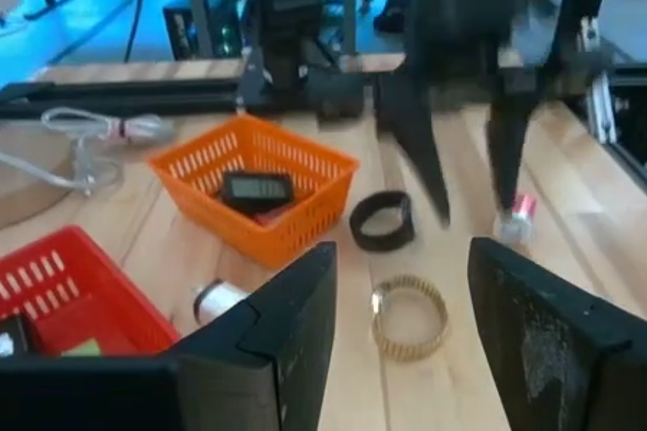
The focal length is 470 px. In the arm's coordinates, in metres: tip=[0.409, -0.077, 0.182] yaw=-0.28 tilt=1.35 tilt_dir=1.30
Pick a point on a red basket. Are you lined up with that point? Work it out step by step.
Red basket: pixel (56, 282)
Spot straight below the gripper: below the picture
Error right in the picture ≈ -0.236 m
Error up in the picture ≈ 0.154 m
Picture right, in the arm's axes = (cos(yaw), sin(yaw)) = (cos(-0.28), sin(-0.28)) = (0.961, -0.276)
Picture up, in the arm's axes = (-sin(yaw), cos(yaw)) = (0.276, 0.961)
Move = error right × picture right + error up × picture up = -0.236 × (0.961, -0.276) + 0.154 × (0.276, 0.961) = (-0.184, 0.213) m
Target = tip + move = (0.409, -0.077) + (-0.184, 0.213) = (0.225, 0.136) m
Length of the move = √((-0.184)² + 0.213²) = 0.281 m
Lined up (within 0.02 m)? 0.281 ≥ 0.02, so no
